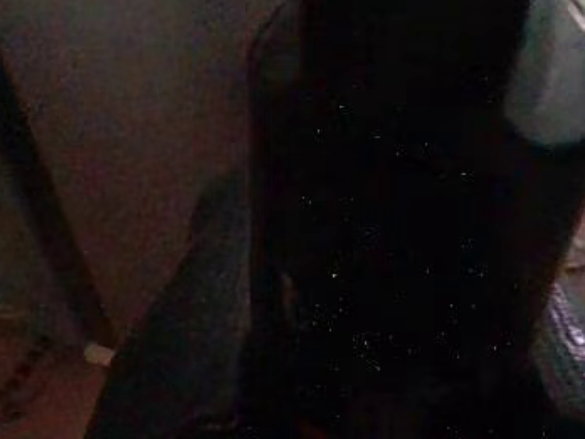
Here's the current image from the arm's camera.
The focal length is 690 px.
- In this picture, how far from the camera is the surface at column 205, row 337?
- ~0.065 m
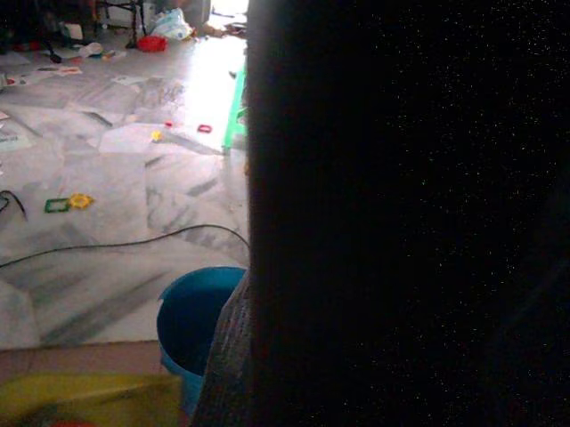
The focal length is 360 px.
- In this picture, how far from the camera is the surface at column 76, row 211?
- ~1.189 m
